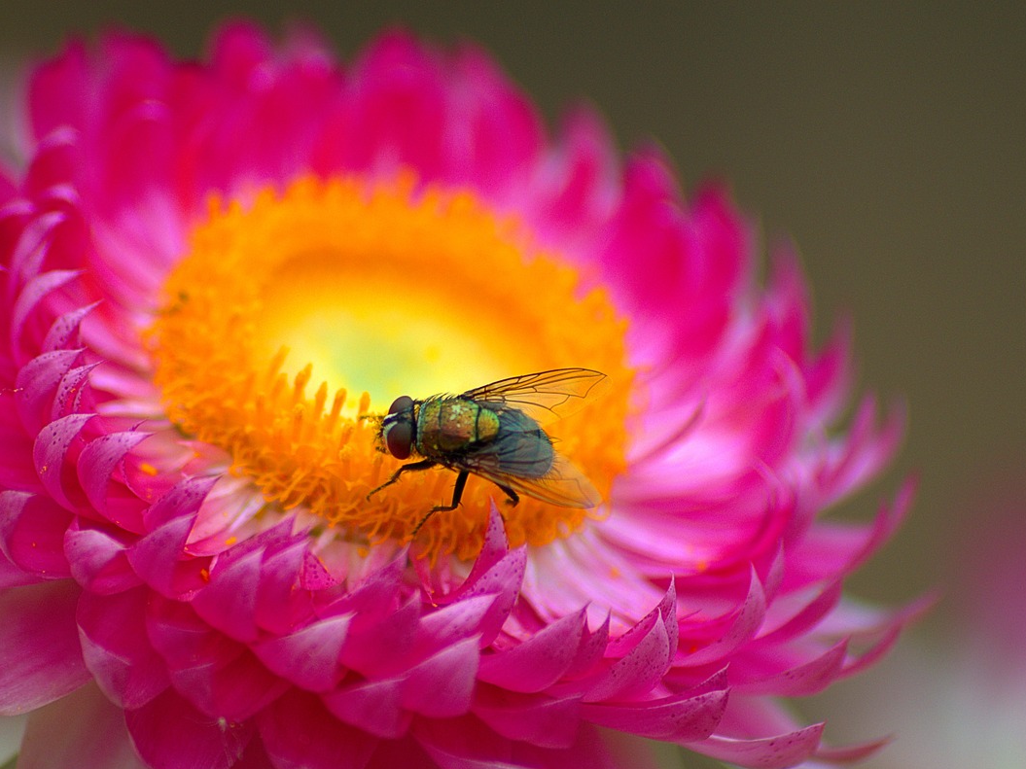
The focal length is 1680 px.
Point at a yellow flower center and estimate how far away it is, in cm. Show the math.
Position in the image: (372, 341)
Opposite edges: (163, 303), (627, 404)
Apparent size = sqrt((627 - 163)^2 + (404 - 303)^2) = 475 px
Physical size ≈ 2.1 cm
Distance = focal length * physical size / apparent size = 1680 * 2.1 / 475 = 7.4 cm
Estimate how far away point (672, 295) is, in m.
0.081
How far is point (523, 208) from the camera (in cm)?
8.5
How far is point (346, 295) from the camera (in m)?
0.078
